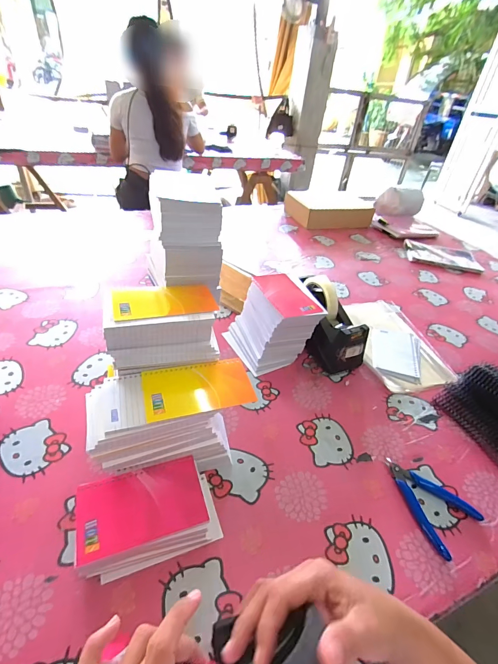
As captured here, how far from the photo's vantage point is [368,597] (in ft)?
0.814

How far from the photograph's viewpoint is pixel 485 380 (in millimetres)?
561

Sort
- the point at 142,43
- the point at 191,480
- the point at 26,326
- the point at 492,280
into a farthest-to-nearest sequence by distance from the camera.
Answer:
the point at 142,43 > the point at 492,280 > the point at 26,326 > the point at 191,480

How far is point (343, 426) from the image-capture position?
51.9 centimetres

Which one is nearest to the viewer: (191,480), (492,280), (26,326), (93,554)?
(93,554)

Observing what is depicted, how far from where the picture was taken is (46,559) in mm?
350

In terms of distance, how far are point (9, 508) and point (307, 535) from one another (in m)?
0.351

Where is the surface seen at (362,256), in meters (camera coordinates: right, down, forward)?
(0.358, -0.237, 1.038)

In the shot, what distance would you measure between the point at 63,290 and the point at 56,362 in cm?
24.1

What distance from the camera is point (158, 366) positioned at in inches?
17.03

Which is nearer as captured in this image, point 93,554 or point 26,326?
point 93,554

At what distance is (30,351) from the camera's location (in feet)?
1.890

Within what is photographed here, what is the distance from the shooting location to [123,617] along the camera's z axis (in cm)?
32.0

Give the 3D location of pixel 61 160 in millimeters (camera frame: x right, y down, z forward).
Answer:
(-963, -883, 1698)

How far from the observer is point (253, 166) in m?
2.012

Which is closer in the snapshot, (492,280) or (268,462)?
(268,462)

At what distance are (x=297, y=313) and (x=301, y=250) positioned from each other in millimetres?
563

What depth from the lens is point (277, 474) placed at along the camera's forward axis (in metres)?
0.445

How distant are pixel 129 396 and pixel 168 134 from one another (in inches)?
61.07

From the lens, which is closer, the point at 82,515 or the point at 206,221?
the point at 82,515

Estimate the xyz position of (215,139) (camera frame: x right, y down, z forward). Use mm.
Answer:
(-250, -1425, 2441)

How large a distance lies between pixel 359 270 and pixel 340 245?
168mm

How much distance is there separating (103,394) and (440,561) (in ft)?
1.445
